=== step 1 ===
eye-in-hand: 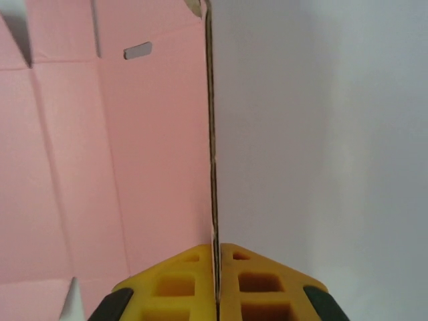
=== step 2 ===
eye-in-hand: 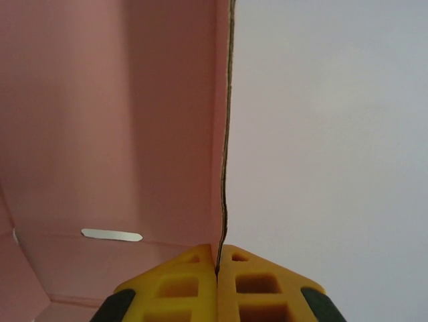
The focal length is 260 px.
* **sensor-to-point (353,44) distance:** 36.0 cm
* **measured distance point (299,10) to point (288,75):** 8.7 cm
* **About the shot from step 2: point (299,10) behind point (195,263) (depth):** 27.7 cm
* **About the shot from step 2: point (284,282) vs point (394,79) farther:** Point (394,79)
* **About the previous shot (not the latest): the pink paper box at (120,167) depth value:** 17.1 cm
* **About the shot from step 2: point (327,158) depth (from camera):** 42.9 cm
